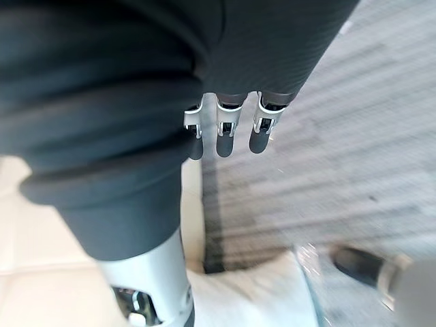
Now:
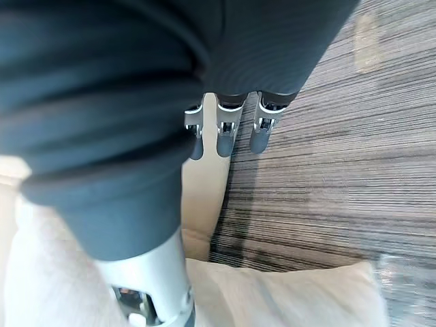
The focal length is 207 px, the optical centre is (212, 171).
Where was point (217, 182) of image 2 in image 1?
[204, 228]
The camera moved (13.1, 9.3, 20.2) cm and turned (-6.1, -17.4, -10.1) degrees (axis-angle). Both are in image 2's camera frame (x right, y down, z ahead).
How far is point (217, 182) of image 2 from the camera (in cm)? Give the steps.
Same point in image 1: (204, 228)
Lens distortion: small
Without the rotation = (204, 228) rotated by (6.1, 17.4, 10.1) degrees = (259, 209)
Shift in x = 259 - 217 = 42 px
Pixels from centre = 259 - 212 = 47 px
Depth = (focal length × move right - pixels from centre × move ahead) / shift = (207 × 13.1 - 47 × 20.2) / 42 = (2711.7 - 949.4) / 42 = 1762.3 / 42 = 42.0 cm
